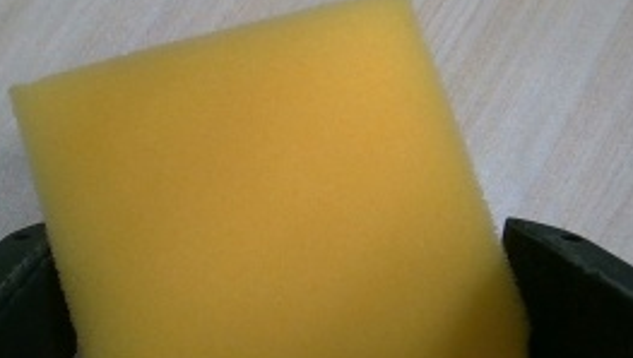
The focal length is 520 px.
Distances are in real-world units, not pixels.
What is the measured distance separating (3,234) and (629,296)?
10.8 cm

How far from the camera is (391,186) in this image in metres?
0.08

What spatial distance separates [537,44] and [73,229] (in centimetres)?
11.8

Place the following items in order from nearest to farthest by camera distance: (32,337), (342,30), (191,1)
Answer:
(32,337) → (342,30) → (191,1)

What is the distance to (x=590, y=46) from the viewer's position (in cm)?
14.2

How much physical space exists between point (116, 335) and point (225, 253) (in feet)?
0.07

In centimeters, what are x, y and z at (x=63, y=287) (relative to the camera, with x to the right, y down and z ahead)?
(-3.8, 1.6, 7.4)

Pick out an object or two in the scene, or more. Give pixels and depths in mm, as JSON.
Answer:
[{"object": "yellow sponge", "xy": [273, 272], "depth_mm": 77}]

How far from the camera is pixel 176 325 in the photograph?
0.07 metres

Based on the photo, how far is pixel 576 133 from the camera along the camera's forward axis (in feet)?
0.45

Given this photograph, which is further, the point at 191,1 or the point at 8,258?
the point at 191,1

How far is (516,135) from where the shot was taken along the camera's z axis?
13.2 cm

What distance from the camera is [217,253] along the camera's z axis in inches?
2.98

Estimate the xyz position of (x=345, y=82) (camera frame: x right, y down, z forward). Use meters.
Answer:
(0.004, -0.016, 0.089)

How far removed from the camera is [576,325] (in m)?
0.08

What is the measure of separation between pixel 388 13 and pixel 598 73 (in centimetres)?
6.7

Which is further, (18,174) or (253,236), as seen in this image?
(18,174)

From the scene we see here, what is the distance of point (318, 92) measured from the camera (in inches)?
3.29
